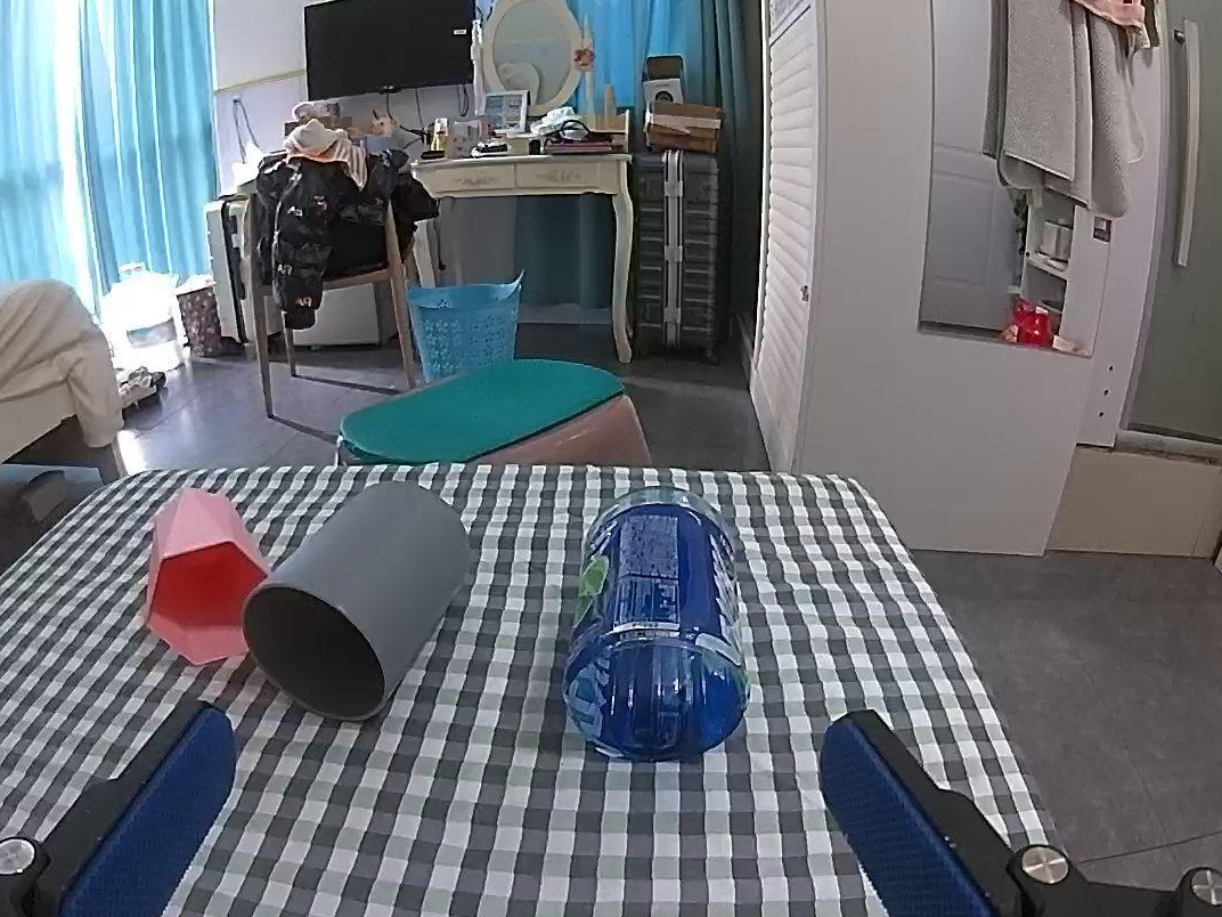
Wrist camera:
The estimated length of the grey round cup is 0.115 m.
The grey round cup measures 0.066 m across.
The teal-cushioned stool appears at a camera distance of 0.711 m.
